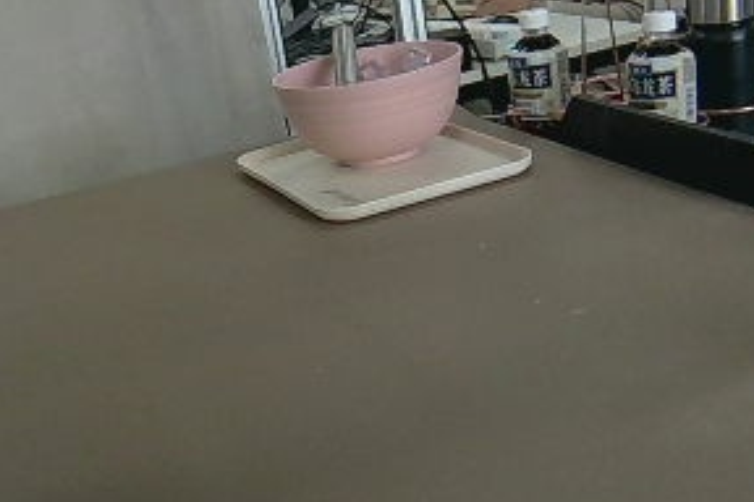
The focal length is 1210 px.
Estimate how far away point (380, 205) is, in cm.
108.0
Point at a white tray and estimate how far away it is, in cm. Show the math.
Location: (459, 160)
Edge pixels: (265, 184), (528, 163)
Apparent span = √((528 - 265)² + (184 - 163)²) = 264 px
True span ≈ 26.0 cm
Distance from the camera = focal length · true span / apparent span = 1210 · 26.0 / 264 = 119.2 cm
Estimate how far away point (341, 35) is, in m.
1.293
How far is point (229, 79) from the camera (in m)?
1.966
